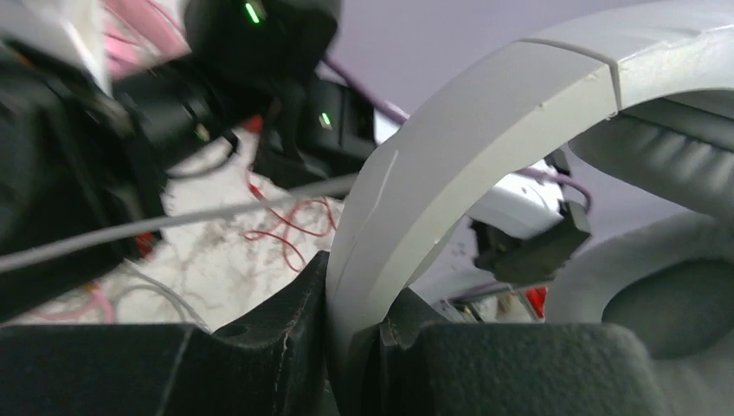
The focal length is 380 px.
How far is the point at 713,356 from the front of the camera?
5.39 inches

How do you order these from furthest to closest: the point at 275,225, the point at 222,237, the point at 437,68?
the point at 437,68
the point at 275,225
the point at 222,237

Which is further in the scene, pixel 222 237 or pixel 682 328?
pixel 222 237

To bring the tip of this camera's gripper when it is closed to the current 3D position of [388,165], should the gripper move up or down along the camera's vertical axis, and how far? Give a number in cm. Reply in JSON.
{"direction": "up", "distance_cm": 3.0}

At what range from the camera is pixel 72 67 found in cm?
14.7

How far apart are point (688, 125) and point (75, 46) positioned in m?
0.205

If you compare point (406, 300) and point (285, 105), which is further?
point (285, 105)

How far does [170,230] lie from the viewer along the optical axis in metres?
0.475

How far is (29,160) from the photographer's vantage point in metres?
0.139

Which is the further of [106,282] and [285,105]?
[106,282]

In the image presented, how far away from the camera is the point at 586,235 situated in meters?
0.312

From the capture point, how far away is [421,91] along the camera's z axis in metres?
0.719

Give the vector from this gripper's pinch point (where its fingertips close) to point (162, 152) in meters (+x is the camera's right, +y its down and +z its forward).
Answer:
(-0.097, -0.049, 0.037)

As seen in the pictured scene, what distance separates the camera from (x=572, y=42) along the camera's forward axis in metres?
0.073

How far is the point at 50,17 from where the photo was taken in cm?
14.2

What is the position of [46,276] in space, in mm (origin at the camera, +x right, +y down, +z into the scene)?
(-152, 30, 173)

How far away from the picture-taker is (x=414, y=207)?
0.248 ft

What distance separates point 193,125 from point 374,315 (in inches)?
6.47

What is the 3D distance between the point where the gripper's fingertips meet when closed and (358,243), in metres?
0.066

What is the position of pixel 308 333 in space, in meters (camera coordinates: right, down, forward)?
(-0.013, 0.025, 0.077)

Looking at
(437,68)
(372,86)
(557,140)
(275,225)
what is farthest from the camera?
(372,86)

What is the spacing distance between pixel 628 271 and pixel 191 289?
0.468 m

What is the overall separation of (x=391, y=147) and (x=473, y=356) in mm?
64

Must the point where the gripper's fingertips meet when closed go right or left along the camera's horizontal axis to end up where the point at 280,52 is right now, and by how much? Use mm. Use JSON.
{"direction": "left", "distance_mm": 40}

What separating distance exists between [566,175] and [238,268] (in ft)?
1.420

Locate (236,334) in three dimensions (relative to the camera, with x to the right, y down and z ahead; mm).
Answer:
(-26, 23, 71)

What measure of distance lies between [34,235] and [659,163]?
232 millimetres
